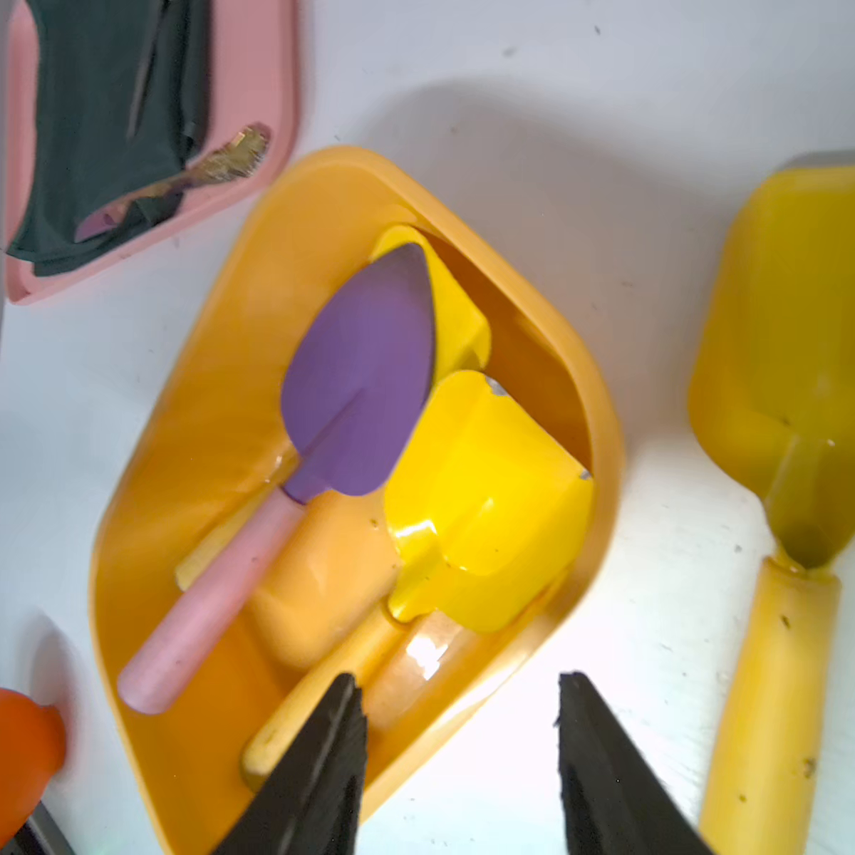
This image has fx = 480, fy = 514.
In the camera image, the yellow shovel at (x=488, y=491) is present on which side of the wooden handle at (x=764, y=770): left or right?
left

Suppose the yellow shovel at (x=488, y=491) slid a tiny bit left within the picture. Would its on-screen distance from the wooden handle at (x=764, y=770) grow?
yes

